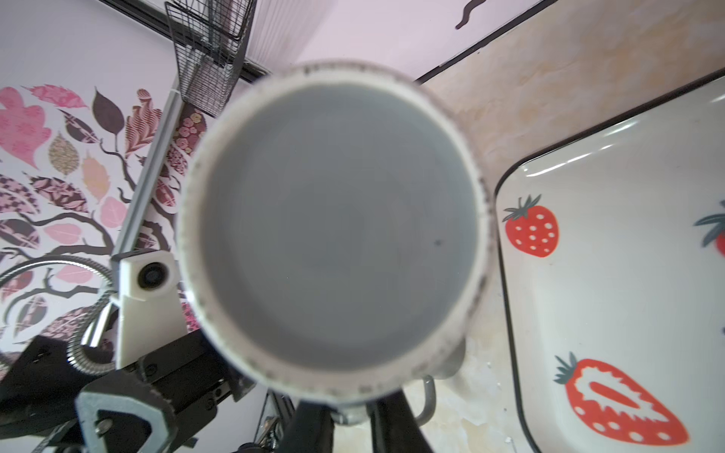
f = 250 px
For this image, determine the depth of the surface at column 344, row 56.
58.6 centimetres
For this image, determine the depth of the surface at column 617, row 412.
18.1 centimetres
For this image, determine the depth of the surface at column 631, row 233.
20.1 centimetres
For this image, determine the depth of the surface at column 140, row 419.
16.2 centimetres
For this image, determine the depth of the surface at column 232, row 73.
59.0 centimetres
